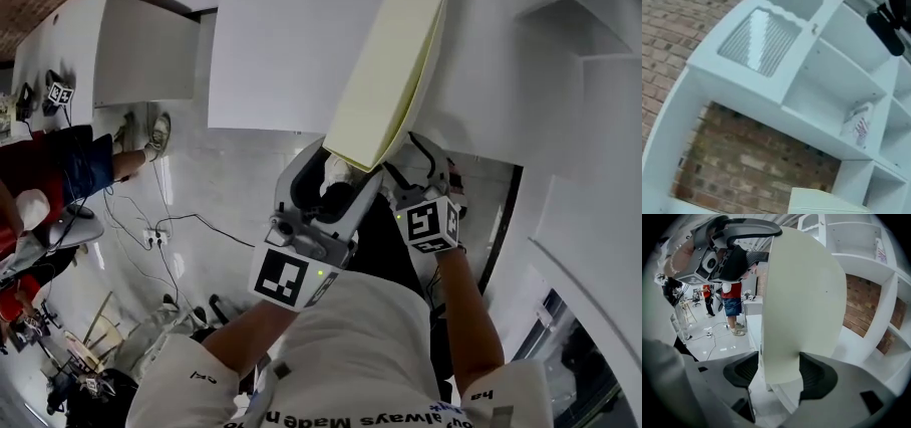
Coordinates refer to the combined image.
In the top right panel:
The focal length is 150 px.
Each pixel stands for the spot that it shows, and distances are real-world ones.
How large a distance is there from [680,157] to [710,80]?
1.071 ft

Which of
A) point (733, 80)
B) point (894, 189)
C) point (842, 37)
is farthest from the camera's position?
point (842, 37)

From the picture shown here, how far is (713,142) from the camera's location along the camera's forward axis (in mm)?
680

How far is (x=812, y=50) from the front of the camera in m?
0.64

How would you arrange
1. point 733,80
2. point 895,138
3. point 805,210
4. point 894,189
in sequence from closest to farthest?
point 805,210, point 733,80, point 894,189, point 895,138

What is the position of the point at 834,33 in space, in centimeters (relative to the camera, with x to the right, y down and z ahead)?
(29.3, -43.2, 85.0)

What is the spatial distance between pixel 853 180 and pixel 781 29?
634 millimetres

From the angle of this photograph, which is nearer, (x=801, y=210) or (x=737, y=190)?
(x=801, y=210)

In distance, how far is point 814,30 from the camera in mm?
562

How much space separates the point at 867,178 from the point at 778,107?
1.356 ft

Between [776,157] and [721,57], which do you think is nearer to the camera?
[721,57]

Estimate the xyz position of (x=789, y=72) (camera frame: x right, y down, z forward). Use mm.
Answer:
(37, -104, 486)

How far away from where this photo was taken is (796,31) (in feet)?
1.81

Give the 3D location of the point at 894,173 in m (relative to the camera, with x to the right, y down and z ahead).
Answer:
(0.493, 0.251, 0.471)

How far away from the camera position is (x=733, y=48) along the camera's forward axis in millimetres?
486

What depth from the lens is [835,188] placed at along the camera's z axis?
0.60 meters

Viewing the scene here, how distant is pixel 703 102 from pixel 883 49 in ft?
2.97

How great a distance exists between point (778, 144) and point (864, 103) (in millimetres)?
451

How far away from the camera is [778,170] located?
26.96 inches

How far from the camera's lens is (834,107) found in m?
0.78

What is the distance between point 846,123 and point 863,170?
272 millimetres

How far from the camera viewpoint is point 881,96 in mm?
619

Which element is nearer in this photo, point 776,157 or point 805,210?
point 805,210
